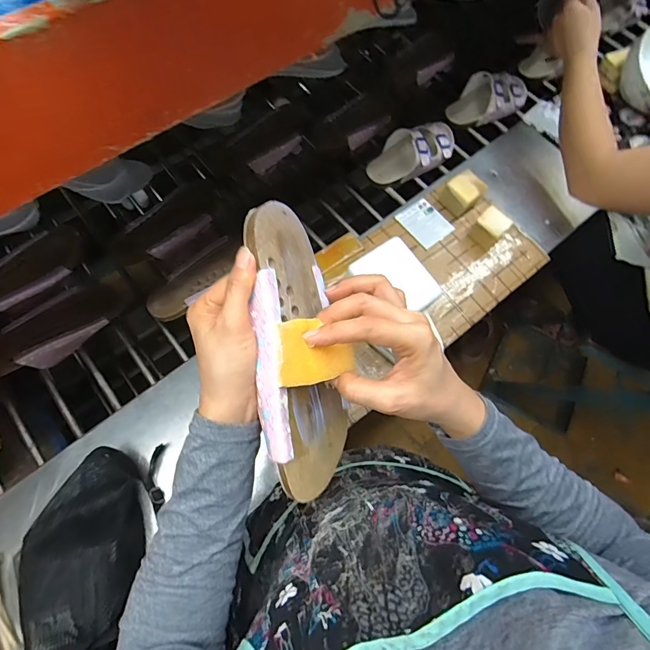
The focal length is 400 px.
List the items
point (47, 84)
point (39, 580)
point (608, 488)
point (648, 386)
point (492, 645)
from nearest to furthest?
point (492, 645)
point (47, 84)
point (39, 580)
point (648, 386)
point (608, 488)

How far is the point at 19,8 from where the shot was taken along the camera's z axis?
205 millimetres

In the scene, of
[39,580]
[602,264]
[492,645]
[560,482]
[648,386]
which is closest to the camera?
[492,645]

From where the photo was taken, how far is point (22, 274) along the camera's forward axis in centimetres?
67.8

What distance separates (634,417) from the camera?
57.31 inches

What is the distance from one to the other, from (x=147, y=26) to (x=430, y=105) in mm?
915

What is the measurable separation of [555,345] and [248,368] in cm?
146.9

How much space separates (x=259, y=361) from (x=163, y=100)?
0.681 ft

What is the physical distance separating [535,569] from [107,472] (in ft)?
1.519

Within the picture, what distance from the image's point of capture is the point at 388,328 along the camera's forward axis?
0.269 metres

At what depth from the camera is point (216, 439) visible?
0.944 feet

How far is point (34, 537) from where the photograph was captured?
0.467 meters

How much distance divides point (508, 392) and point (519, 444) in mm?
1194

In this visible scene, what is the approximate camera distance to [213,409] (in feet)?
0.943

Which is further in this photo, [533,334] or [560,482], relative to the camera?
[533,334]

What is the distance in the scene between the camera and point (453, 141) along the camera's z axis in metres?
0.865

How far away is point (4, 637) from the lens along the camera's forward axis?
0.488 metres

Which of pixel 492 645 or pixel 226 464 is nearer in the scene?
pixel 492 645

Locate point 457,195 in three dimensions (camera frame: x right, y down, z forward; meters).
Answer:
(0.232, -0.227, 0.697)

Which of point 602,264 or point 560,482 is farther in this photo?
point 602,264

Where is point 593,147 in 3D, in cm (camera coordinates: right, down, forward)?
(45.2, -30.0, 67.2)

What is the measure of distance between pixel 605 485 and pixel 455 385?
146.6cm

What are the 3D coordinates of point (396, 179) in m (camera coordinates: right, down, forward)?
(0.144, -0.296, 0.802)
